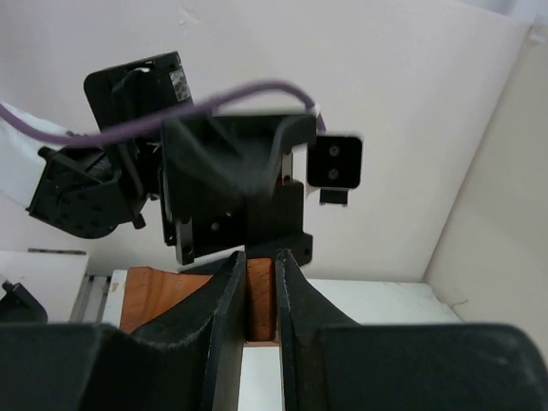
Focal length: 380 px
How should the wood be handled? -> Hold it firmly between the fingers and move slowly so it doesn't hit the black mechanism behind it.
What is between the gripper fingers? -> Reddish-brown wood
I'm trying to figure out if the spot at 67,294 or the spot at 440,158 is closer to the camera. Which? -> The spot at 67,294
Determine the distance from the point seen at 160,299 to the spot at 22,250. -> Roughly 65.9cm
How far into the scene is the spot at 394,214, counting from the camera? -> Roughly 80.1cm
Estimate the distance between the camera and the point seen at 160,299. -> Roughly 14.9cm
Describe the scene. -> Two dark gripper fingers reach in from the bottom of the view, with reddish-brown wood between and beside them. Behind the wood is a black robotic mechanism with a purple cable running across it. The surroundings are a white surface and plain pale walls.
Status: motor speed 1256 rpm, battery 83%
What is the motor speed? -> 1256 rpm
